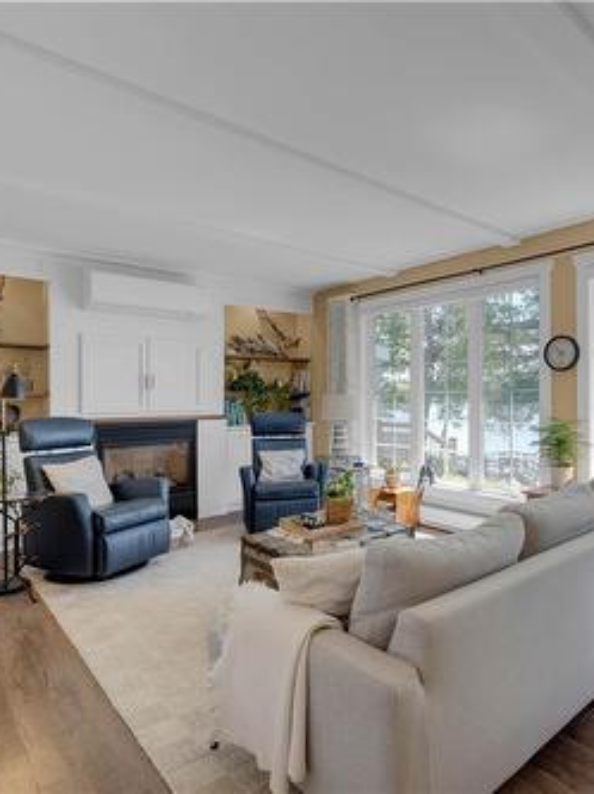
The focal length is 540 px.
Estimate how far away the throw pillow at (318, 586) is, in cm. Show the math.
Edge pixels: (271, 563), (364, 563)
Physical size: about 27.7 cm
Size in the image = 364 - 271 = 93 px
Depth = focal length * physical size / size in the image = 540 * 27.7 / 93 = 160.8 cm
